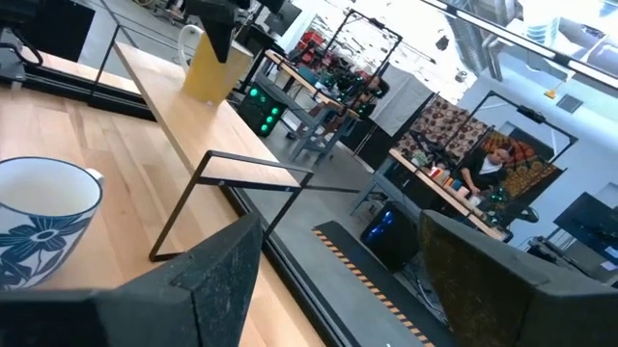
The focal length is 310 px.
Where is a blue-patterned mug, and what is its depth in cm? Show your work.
Location: (50, 191)
Opposite edges: (51, 159), (51, 273)
Span in pixels = 273 - 159 = 114 px
Real span ≈ 11.1 cm
Distance = focal length · real span / span in pixels = 310 · 11.1 / 114 = 30.2 cm
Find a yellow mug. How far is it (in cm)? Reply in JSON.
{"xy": [213, 76], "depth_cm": 56.4}
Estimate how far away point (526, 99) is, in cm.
423.8
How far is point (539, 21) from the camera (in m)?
3.047
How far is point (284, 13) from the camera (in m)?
3.995
